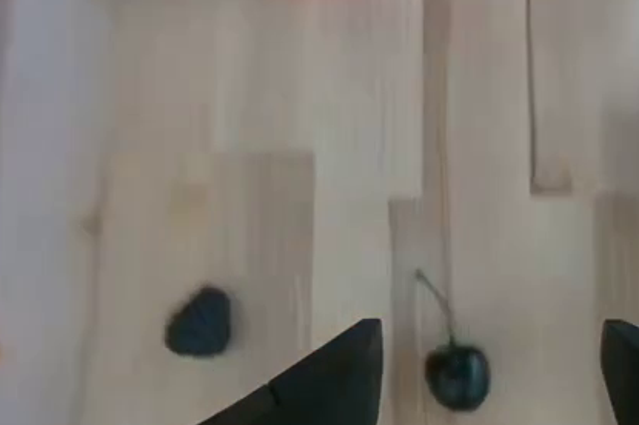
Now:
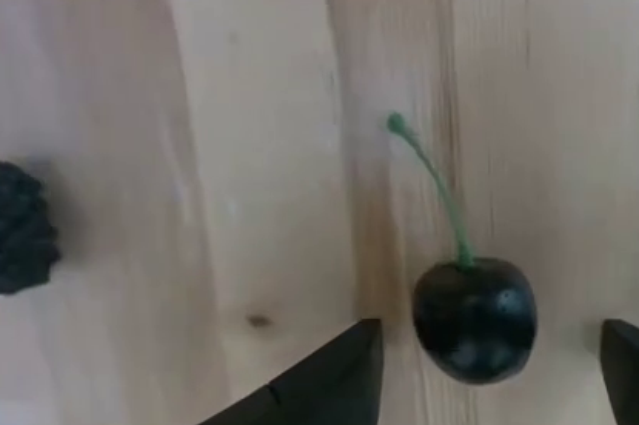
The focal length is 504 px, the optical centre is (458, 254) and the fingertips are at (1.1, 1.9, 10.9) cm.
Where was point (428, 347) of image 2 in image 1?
[430, 388]
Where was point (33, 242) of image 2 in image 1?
[218, 331]
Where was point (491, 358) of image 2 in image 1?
[468, 395]
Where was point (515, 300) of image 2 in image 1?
[481, 364]
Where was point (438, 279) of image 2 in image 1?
[437, 351]
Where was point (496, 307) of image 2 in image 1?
[471, 365]
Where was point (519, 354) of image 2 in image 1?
[484, 394]
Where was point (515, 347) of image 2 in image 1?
[482, 390]
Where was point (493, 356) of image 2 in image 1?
[469, 394]
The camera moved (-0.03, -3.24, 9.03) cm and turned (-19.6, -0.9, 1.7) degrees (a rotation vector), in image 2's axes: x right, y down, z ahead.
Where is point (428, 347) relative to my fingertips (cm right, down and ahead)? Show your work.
Match in image 1: (430, 388)
Lens distortion: small
Corrected for the turn = (430, 388) rotated by (19.6, 0.9, -1.7) degrees = (440, 213)
Disparity in y = 213 − 347 = -134 px
Pixels from centre = 213 − 254 = -41 px
Depth = (focal length × move down − pixels from centre × move ahead) ÷ disparity = (504 × (-3.24) − (-41) × 9.03) ÷ (-134) = (-1632.96 − (-370.23)) ÷ (-134) = -1262.73 ÷ (-134) = 9.4 cm
Right of the camera = (x − centre x) × depth ÷ focal length = (428 − 458) × 9.4 ÷ 504 = -0.6 cm
Down from the camera = (y − centre y) × depth ÷ focal length = (347 − 254) × 9.4 ÷ 504 = 1.7 cm
From the fingertips = (right, down, depth) − fingertips = (-0.6, 1.7, 9.4) − (1.1, 1.9, 10.9) = (-1.7, -0.2, -1.5) cm
Would the fingertips close on that exact spot? yes
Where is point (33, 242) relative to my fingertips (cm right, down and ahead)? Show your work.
Match in image 1: (218, 331)
Lens distortion: small
Corrected for the turn = (218, 331) rotated by (19.6, 0.9, -1.7) degrees = (226, 164)
Disparity in x = 226 − 33 = 193 px
Pixels from centre = 226 − 458 = -232 px
Depth = (focal length × move right − pixels from centre × move ahead) ÷ disparity = (504 × (-0.03) − (-232) × 9.03) ÷ 193 = (-15.12 − (-2094.96)) ÷ 193 = 2079.84 ÷ 193 = 10.8 cm
Right of the camera ≈ -9.3 cm
Down from the camera ≈ -0.3 cm
From the fingertips = (right, down, depth) − fingertips = (-9.3, -0.3, 10.8) − (1.1, 1.9, 10.9) = (-10.4, -2.2, -0.1) cm
Would the fingertips close on that exact spot? no
